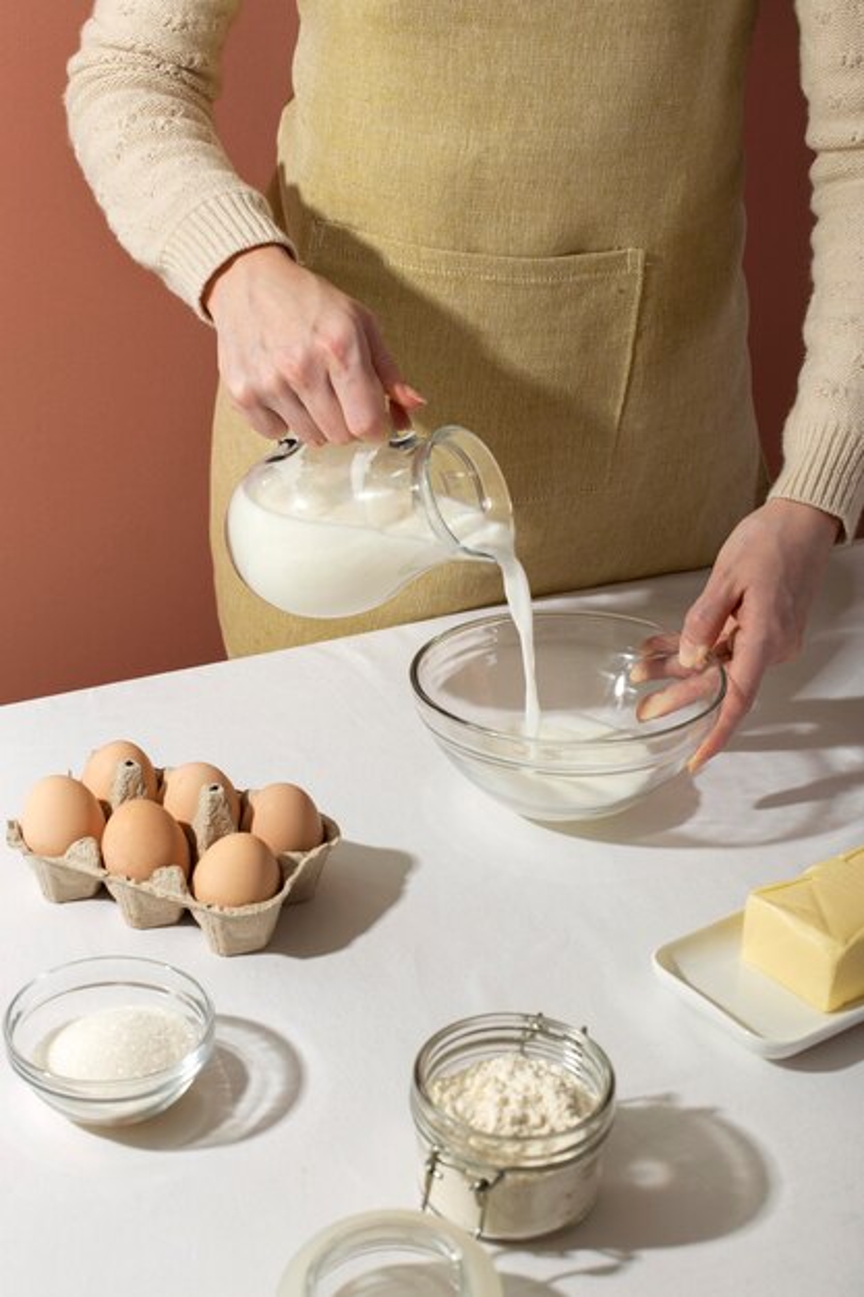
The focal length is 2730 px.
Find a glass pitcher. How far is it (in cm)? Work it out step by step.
Location: (365, 519)
Endpoints: (228, 550), (506, 487)
Apparent span = sqrt((506 - 228)**2 + (550 - 487)**2) = 285 px
Actual span ~ 15.6 cm
Distance from the camera = focal length * actual span / apparent span = 2730 * 15.6 / 285 = 149.4 cm
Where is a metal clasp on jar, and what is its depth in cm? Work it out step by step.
Location: (471, 1179)
Endpoints: (425, 1161), (487, 1204)
Apparent span = sqrt((487 - 425)**2 + (1204 - 1161)**2) = 75 px
Actual span ~ 3.4 cm
Distance from the camera = focal length * actual span / apparent span = 2730 * 3.4 / 75 = 123.8 cm
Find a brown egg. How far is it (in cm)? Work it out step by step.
Location: (61, 815)
Endpoints: (23, 836), (94, 798)
Apparent span = sqrt((94 - 23)**2 + (836 - 798)**2) = 81 px
Actual span ~ 4.2 cm
Distance from the camera = focal length * actual span / apparent span = 2730 * 4.2 / 81 = 141.6 cm
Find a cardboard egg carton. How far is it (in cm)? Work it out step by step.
Location: (173, 879)
Endpoints: (7, 842), (313, 891)
Apparent span = sqrt((313 - 7)**2 + (891 - 842)**2) = 310 px
Actual span ~ 16.3 cm
Distance from the camera = focal length * actual span / apparent span = 2730 * 16.3 / 310 = 143.5 cm
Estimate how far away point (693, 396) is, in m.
1.923
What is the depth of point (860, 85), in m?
1.756
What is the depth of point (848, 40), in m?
1.743
